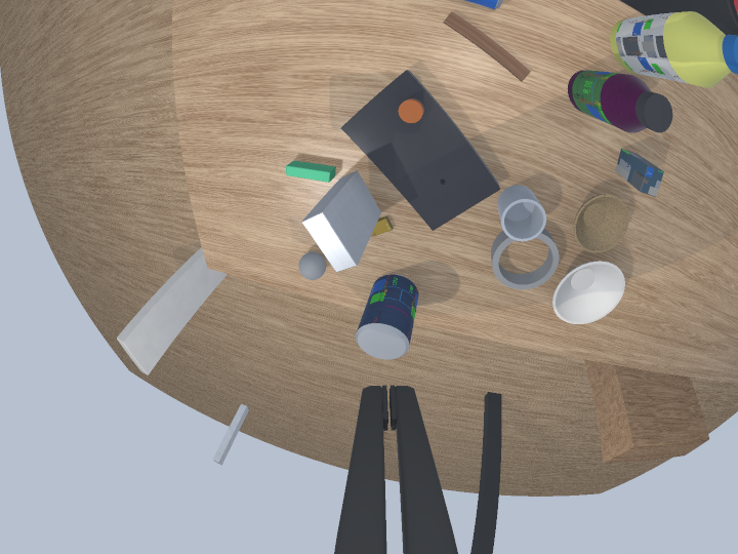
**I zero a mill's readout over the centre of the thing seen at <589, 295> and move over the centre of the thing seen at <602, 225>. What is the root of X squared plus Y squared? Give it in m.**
0.108m

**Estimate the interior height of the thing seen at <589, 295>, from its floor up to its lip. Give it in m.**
0.035m

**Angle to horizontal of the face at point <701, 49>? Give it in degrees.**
60°

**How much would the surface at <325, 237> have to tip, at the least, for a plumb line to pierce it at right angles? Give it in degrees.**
0°

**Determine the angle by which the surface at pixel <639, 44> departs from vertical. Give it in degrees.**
0°

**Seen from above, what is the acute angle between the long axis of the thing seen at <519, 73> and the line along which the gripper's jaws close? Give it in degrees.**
32°

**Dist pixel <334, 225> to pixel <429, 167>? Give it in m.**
0.128m

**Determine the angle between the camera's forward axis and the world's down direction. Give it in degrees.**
41°

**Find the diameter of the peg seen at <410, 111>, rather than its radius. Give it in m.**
0.025m

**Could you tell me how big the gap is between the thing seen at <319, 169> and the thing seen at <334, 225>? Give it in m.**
0.007m

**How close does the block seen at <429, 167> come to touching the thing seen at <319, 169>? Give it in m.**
0.050m

